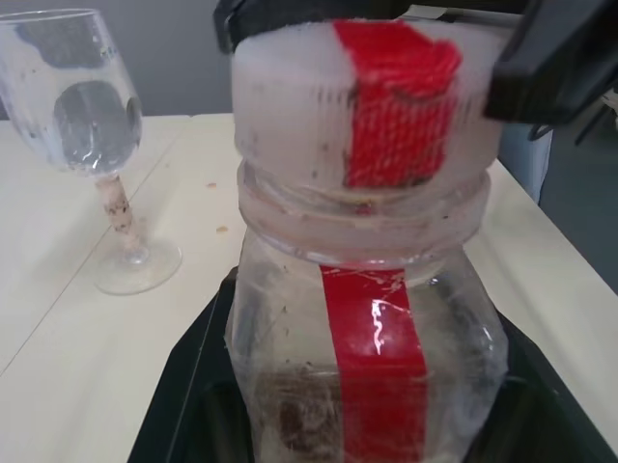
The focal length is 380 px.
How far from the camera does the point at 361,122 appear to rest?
0.07 m

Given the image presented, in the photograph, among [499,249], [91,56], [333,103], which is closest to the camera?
[333,103]

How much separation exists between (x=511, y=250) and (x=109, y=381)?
0.31 m

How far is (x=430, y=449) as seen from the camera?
0.203ft

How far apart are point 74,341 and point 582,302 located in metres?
0.36

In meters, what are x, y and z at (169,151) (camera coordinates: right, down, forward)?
(-0.185, -0.107, 0.499)

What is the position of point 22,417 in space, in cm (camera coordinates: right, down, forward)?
(-16.7, 10.7, 21.9)

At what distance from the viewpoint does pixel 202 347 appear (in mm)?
65

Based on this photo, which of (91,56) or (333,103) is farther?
(91,56)

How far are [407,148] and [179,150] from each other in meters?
0.48

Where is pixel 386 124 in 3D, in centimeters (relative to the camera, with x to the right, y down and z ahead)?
(1.4, -1.9, 6.8)

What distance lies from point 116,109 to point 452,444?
24.9cm

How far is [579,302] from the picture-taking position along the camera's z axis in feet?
0.88

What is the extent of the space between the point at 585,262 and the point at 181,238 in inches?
13.38

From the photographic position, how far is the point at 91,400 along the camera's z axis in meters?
0.23

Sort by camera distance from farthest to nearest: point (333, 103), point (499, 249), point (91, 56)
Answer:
point (499, 249) → point (91, 56) → point (333, 103)

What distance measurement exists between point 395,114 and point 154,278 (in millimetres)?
282

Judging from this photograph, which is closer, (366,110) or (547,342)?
(366,110)

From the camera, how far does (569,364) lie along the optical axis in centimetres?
22.8

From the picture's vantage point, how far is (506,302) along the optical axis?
271 millimetres

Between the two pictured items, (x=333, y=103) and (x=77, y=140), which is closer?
(x=333, y=103)

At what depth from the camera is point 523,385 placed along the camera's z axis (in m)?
0.06

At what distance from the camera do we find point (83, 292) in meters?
0.30
